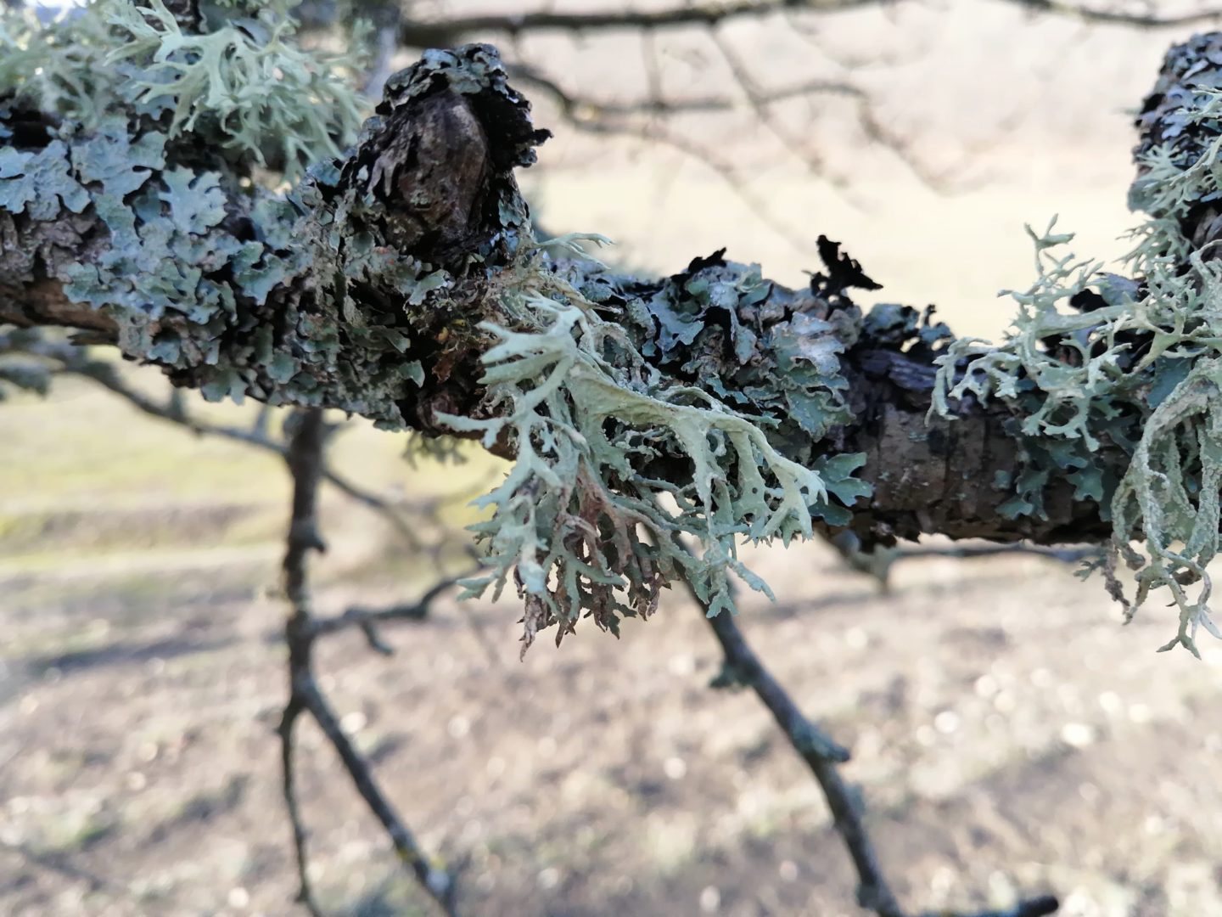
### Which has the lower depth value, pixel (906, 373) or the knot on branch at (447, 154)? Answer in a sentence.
Comparing how far pixel (906, 373) and the knot on branch at (447, 154) are from the camera, the nearer is the knot on branch at (447, 154).

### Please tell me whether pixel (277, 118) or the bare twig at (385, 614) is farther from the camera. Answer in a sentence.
Of pixel (277, 118) and the bare twig at (385, 614), the more remote from the camera is the bare twig at (385, 614).

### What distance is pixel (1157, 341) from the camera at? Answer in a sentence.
The camera is separated from pixel (1157, 341) by 15.6 cm.

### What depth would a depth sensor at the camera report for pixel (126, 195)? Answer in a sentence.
The depth of pixel (126, 195) is 17.0 cm.

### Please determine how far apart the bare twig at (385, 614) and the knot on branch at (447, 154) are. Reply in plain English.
Straight-line distance, the bare twig at (385, 614) to the knot on branch at (447, 154): 17.7 cm.

